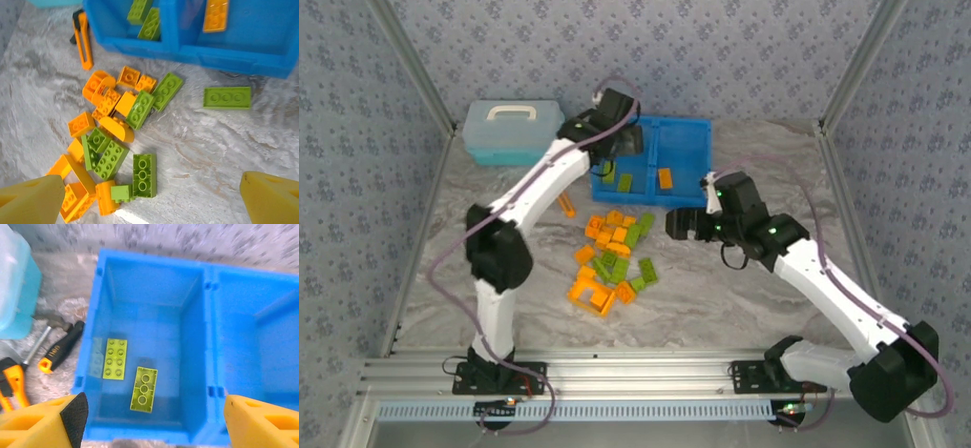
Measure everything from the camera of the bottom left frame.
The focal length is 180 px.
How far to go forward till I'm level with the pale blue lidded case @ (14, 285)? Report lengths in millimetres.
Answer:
182
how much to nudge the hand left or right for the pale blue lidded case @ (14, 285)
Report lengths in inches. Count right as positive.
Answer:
-7.5
